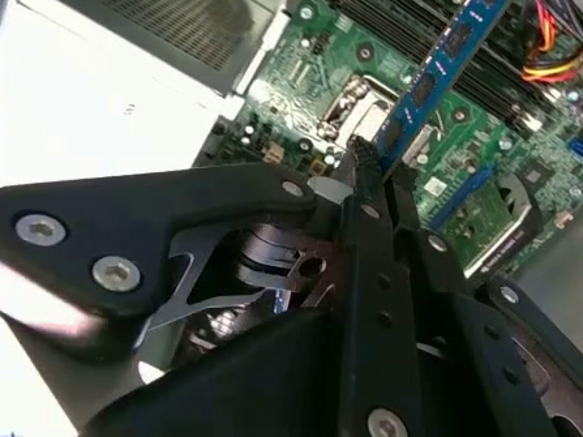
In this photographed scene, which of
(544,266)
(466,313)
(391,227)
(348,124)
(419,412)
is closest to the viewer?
(419,412)

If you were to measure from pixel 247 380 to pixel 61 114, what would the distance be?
0.17m

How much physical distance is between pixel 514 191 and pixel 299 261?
23.8 cm

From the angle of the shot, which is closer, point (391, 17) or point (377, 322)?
point (377, 322)

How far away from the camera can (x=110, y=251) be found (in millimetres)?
77

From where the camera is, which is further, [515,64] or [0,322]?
[515,64]

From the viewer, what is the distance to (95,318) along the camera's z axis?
6.8 cm

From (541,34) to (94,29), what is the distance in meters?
0.22

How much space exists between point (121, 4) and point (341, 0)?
0.14 meters

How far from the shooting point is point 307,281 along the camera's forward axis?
0.11 meters

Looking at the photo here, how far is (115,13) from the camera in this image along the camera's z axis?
7.78 inches

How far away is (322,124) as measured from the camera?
1.119 ft

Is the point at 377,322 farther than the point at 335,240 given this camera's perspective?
No

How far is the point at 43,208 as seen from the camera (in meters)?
0.08

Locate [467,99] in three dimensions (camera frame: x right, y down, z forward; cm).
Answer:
(11.3, -7.6, 32.4)

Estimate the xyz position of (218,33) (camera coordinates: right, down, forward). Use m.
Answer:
(-0.033, -0.086, 0.242)

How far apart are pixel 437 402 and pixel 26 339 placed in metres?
0.06

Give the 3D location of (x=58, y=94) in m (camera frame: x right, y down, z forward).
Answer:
(-0.087, -0.046, 0.200)

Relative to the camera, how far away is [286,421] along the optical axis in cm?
6.6

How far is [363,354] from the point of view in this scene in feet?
0.24

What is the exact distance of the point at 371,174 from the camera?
14.6cm

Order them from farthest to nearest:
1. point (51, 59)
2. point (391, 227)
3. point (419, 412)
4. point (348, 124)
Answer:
point (348, 124), point (51, 59), point (391, 227), point (419, 412)

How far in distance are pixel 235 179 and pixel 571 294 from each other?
1.012ft
